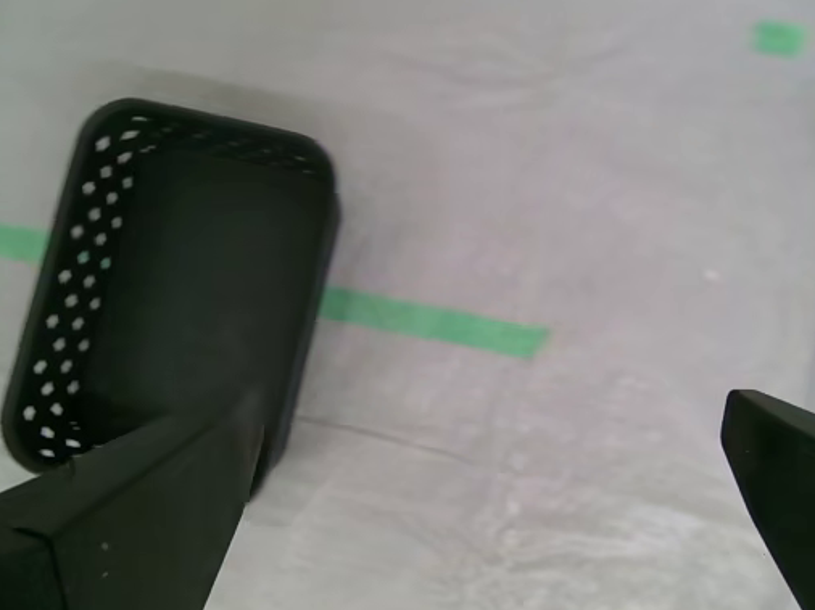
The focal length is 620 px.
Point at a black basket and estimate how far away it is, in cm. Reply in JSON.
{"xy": [184, 271], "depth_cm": 36.3}
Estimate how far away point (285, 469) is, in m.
0.357
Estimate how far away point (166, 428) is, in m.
0.084
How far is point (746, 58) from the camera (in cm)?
37.3
